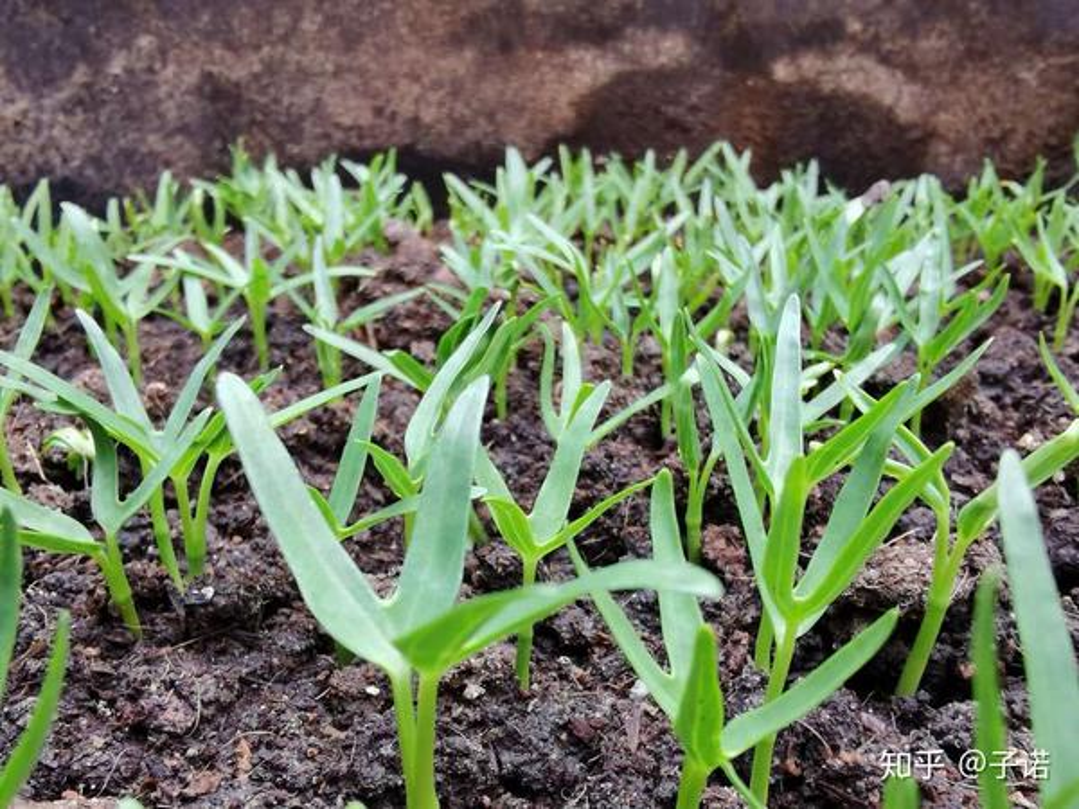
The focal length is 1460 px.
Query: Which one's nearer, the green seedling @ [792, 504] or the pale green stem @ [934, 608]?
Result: green seedling
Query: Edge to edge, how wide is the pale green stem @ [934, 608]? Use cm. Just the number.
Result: 0.3
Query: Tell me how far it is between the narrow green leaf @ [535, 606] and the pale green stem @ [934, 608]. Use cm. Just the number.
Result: 9.8
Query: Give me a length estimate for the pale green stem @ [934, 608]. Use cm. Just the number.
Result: 2.9
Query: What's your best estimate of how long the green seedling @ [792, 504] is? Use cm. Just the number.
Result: 7.1
